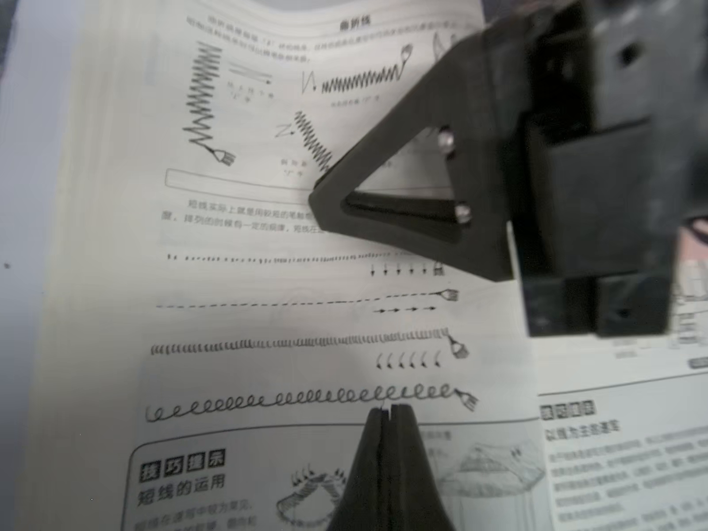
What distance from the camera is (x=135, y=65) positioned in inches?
5.28

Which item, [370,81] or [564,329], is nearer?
[564,329]

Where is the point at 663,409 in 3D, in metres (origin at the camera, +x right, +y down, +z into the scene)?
(0.139, 0.061, 0.121)

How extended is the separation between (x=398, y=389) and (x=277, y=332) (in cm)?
5.3

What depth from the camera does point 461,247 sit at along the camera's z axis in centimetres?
9.4

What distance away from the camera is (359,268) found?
13.3 cm

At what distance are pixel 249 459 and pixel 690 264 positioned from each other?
225 millimetres

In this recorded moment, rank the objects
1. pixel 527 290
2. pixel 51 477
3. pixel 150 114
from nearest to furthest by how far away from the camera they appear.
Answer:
pixel 527 290
pixel 51 477
pixel 150 114

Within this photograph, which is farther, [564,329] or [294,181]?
[294,181]

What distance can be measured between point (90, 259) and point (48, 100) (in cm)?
6.0

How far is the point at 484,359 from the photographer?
0.121 metres

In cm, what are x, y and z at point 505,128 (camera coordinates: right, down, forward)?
(3.8, -3.2, 7.1)

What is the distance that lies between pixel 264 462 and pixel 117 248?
3.58 inches

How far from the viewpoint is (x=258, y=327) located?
12.4 centimetres

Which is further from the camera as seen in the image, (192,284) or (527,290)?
(192,284)

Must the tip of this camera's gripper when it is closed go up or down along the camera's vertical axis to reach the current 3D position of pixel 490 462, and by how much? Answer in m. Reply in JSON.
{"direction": "down", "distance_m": 0.022}

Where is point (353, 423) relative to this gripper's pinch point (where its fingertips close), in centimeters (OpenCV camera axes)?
(-1.0, 0.9, 2.2)

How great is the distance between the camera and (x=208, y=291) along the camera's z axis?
12.4 cm

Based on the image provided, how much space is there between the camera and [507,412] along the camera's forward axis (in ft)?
0.379

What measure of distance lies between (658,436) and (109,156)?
0.251 m

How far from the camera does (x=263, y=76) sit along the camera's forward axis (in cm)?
15.0

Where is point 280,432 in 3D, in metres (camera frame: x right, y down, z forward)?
(-0.027, 0.058, 0.116)

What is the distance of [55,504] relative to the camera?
106 millimetres

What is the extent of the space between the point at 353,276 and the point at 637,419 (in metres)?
0.138

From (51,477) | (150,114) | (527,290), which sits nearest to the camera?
(527,290)

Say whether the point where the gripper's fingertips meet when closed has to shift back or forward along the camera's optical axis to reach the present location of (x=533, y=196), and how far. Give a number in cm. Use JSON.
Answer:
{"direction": "back", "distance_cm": 2.3}

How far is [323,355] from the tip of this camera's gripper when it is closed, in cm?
3.8
